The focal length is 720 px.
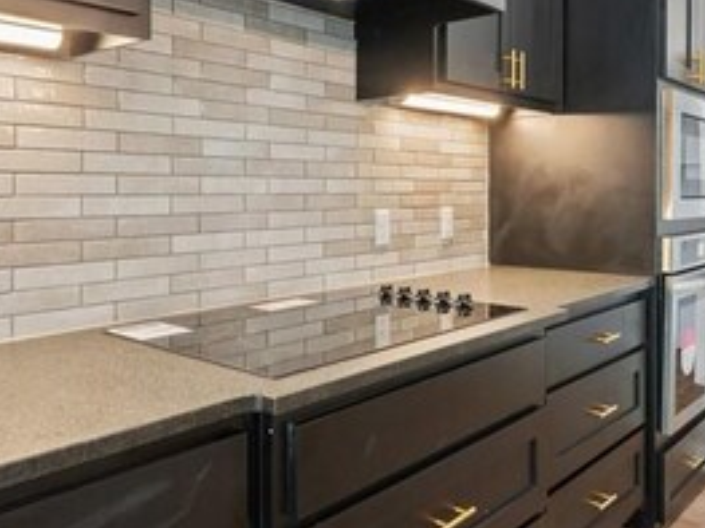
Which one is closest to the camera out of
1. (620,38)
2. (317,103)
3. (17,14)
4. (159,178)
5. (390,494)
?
(17,14)

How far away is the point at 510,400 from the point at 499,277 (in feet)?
3.01

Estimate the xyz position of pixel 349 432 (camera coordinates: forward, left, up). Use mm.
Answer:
(1311, 14, -295)

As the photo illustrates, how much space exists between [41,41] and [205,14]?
52cm

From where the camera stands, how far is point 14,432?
3.04 ft

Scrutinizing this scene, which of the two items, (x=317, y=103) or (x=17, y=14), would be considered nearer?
(x=17, y=14)

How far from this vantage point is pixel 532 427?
6.24 feet

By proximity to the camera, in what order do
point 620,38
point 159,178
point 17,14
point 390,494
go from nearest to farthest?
point 17,14 → point 390,494 → point 159,178 → point 620,38

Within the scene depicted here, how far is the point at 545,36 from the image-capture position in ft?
8.78

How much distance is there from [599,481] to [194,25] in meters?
1.84

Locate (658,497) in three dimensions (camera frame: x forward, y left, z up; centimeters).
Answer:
(280, -107, -82)

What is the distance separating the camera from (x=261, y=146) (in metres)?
1.99

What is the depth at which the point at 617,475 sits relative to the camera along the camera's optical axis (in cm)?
253

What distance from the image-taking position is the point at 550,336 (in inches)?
79.3

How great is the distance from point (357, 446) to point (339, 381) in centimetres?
14

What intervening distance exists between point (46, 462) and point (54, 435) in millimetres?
59

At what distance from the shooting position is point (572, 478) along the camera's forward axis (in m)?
2.22

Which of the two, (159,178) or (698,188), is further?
(698,188)

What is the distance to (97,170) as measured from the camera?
1.58 metres

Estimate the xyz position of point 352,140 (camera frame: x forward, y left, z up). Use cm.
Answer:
(231, 1, 41)

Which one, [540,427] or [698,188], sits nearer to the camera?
[540,427]

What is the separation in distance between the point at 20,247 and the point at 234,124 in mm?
687

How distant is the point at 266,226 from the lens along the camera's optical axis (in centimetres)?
203
